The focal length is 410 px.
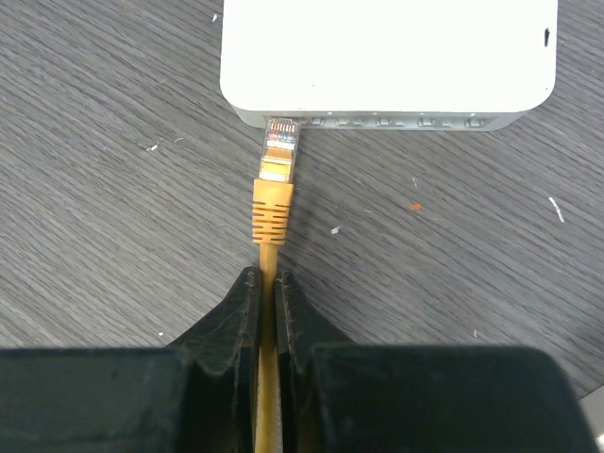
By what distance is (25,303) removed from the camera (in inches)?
6.20

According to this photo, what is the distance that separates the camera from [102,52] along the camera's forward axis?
16.0cm

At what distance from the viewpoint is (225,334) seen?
0.085 m

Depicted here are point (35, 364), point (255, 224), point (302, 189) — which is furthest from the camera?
point (302, 189)

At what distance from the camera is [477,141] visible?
5.86 inches

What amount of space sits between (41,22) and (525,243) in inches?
8.14

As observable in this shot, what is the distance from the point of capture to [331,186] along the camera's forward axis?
0.497 feet

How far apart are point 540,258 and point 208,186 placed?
12.2 centimetres

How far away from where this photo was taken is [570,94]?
0.484 ft

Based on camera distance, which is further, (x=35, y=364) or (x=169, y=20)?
(x=169, y=20)

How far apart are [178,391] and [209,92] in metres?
0.142

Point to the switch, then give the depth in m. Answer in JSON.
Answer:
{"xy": [391, 57], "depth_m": 0.126}

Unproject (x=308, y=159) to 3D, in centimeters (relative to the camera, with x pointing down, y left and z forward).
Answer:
(-2.5, -0.2, 15.3)

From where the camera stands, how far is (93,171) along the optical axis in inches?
6.21

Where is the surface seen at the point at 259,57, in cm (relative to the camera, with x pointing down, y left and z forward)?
(-5.3, 1.4, 12.8)

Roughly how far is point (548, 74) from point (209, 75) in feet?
0.374

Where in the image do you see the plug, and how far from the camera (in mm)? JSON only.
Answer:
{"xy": [277, 143], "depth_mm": 137}

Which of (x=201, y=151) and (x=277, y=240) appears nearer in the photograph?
(x=277, y=240)

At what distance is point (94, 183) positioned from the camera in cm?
15.8
